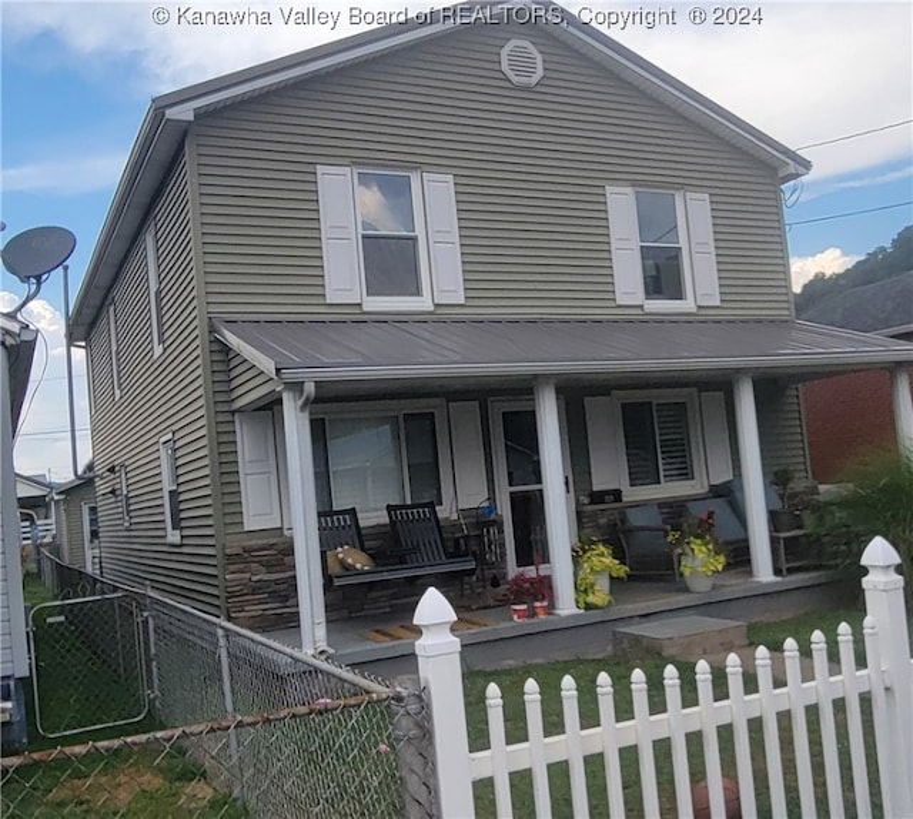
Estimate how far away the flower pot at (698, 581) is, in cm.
875.0
